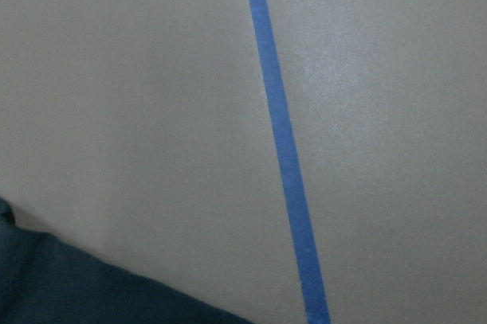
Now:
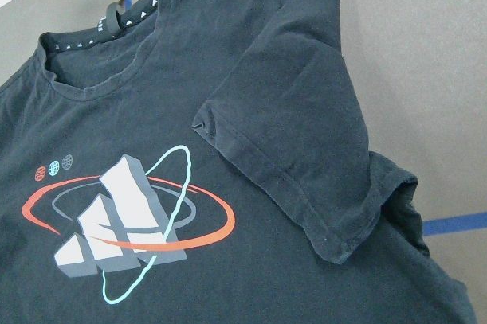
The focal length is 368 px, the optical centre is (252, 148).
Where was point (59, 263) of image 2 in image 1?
out of view
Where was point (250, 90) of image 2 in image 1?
out of view
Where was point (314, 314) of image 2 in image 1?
out of view
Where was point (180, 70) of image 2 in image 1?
out of view
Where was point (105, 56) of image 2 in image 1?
out of view
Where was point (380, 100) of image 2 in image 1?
out of view
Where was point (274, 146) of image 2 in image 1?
out of view
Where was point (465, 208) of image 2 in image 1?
out of view
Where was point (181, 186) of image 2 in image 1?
out of view
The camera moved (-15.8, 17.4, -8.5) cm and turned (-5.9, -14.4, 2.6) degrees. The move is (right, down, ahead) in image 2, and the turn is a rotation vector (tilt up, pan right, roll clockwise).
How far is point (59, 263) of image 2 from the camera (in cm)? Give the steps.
Match in image 1: out of view, so can't triangulate
Depth by eye ≈ 38.5 cm
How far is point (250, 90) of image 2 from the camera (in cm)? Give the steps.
Match in image 1: out of view, so can't triangulate
Depth by eye ≈ 32.6 cm
